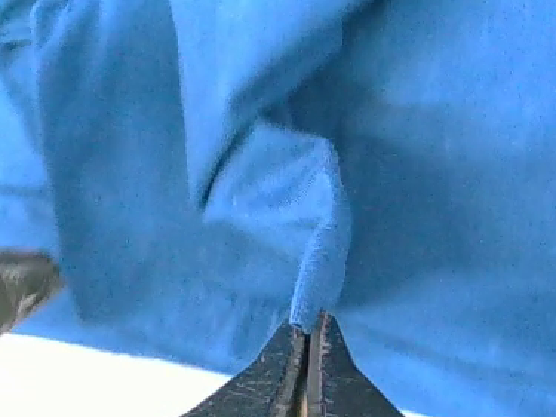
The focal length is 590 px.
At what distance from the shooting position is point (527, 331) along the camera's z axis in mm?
164

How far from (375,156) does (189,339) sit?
0.104 meters

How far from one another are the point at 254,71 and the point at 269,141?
22 millimetres

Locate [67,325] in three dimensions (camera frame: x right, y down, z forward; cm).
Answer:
(-9.5, 5.3, 26.9)

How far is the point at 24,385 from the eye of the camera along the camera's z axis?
1.036 feet

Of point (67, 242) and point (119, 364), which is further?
point (119, 364)

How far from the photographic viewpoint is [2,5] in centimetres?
23.6

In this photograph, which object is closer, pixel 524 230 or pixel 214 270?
pixel 524 230

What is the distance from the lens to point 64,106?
214mm

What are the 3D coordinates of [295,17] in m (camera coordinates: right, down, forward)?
(0.005, -0.046, 0.144)

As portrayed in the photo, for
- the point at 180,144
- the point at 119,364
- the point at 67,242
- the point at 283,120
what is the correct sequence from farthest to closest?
the point at 119,364
the point at 67,242
the point at 180,144
the point at 283,120

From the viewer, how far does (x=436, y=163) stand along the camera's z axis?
6.71 inches

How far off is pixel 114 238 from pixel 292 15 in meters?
0.112

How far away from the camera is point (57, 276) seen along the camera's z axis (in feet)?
0.733

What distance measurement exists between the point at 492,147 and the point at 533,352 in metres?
0.061

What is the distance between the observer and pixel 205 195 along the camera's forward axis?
7.41 inches

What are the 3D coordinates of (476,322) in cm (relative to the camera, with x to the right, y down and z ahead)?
(6.1, 3.5, 17.2)

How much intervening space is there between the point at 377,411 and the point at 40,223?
0.699 feet

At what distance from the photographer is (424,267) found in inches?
6.95

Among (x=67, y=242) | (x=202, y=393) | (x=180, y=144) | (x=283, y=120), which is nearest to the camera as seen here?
(x=283, y=120)

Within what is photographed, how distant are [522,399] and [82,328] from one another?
189 mm

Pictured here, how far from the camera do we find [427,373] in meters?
0.182

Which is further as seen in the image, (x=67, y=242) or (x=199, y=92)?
(x=67, y=242)
